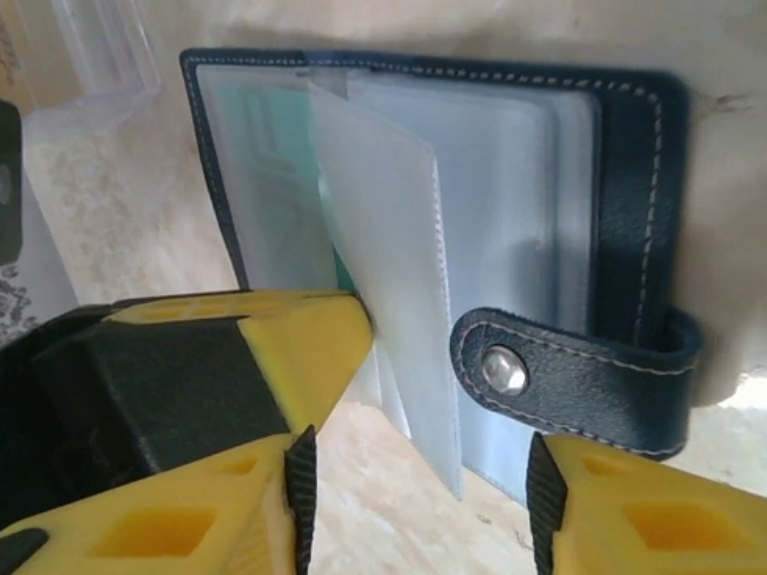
- the navy-blue bifold card holder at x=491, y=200 fingertip range: 0.053 m
